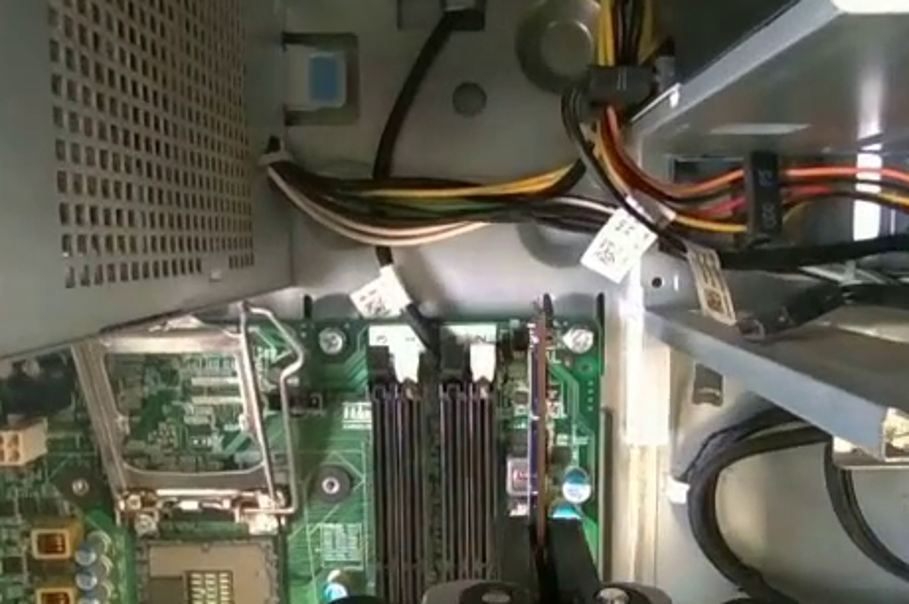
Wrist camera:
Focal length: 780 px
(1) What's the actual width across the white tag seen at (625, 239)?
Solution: Best guess: 0.7 in.
